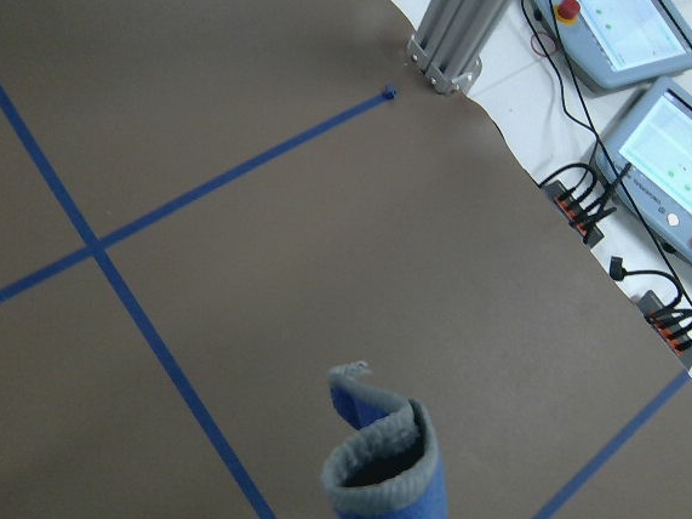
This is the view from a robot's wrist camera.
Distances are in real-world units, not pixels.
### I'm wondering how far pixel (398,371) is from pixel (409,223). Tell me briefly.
That's roughly 5.6 inches.

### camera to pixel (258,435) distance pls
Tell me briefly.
Looks like 17.5 inches.

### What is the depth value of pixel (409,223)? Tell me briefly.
About 21.2 inches.

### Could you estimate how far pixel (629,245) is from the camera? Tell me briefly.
It's roughly 26.3 inches from the lens.

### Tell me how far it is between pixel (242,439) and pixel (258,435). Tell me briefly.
Estimated: 0.5 inches.

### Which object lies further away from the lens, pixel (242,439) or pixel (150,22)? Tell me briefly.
The more distant is pixel (150,22).

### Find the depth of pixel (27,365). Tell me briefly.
Roughly 16.8 inches from the viewpoint.

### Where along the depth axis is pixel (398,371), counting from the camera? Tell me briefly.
Roughly 19.1 inches from the viewpoint.

